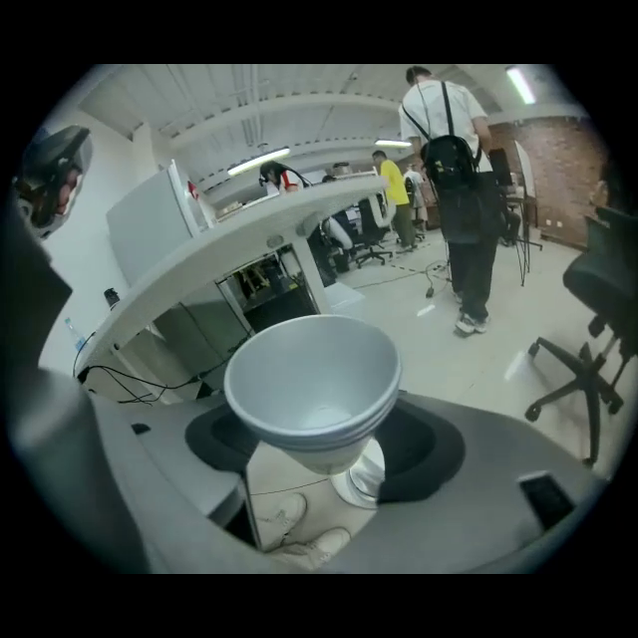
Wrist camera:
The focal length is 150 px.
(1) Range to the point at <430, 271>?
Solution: 1.44 m
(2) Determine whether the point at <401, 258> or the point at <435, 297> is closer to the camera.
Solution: the point at <435, 297>
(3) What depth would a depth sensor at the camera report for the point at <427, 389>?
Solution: 0.56 m
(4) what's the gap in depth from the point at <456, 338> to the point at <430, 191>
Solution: 2.32 m
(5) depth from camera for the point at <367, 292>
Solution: 1.53 m
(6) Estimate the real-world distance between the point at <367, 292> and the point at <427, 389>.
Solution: 1.13 m
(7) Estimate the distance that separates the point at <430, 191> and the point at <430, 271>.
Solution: 3.96 m
